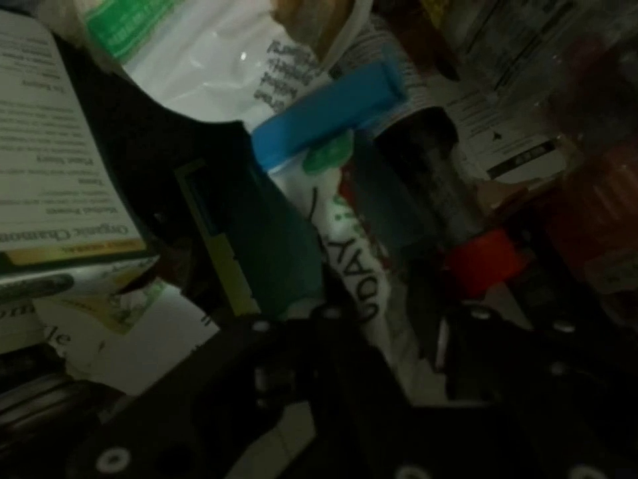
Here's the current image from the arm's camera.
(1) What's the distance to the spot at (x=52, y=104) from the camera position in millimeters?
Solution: approx. 163 millimeters
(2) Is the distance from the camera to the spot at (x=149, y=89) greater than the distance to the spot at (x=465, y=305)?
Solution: yes
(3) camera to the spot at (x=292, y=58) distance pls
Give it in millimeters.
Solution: approx. 161 millimeters
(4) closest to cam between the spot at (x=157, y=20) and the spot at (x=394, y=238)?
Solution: the spot at (x=157, y=20)
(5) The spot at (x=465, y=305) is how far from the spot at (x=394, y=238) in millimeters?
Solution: approx. 59 millimeters
